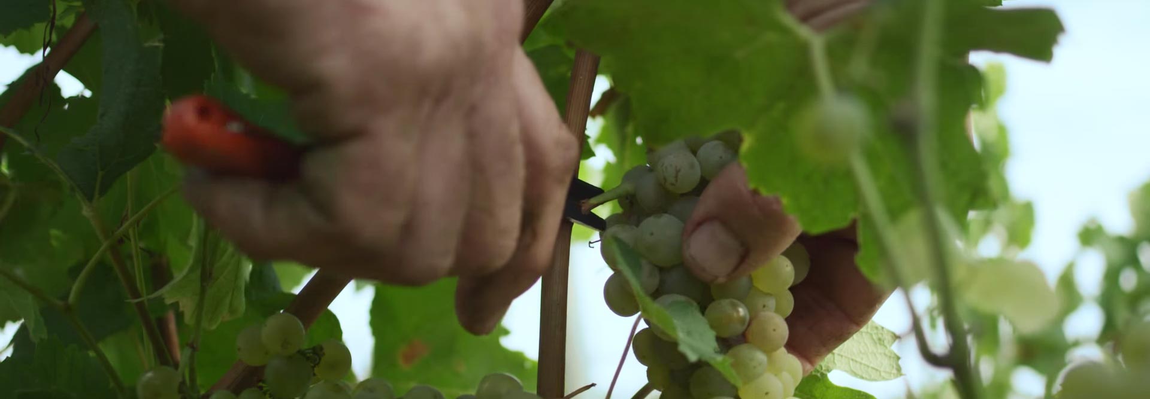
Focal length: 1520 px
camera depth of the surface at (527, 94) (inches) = 23.7
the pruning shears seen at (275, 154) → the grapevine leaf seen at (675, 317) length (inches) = 10.1
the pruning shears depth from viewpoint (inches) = 21.8
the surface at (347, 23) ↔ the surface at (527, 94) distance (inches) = 4.0
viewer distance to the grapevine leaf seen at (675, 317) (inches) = 29.1
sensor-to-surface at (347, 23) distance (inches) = 20.6
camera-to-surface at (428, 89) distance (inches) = 21.5
